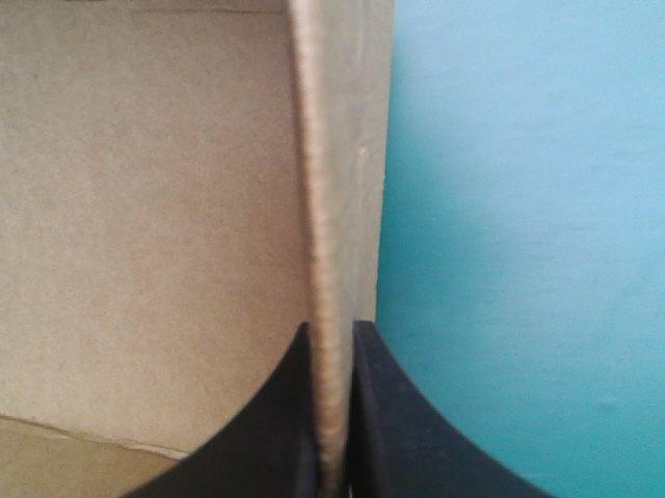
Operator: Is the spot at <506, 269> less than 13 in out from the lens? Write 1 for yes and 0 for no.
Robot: 1
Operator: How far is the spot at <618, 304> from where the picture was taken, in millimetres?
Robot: 198
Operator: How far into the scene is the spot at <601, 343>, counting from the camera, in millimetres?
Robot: 202
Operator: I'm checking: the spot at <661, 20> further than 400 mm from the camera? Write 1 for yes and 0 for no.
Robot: 0
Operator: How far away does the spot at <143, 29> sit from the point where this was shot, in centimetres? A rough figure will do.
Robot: 18
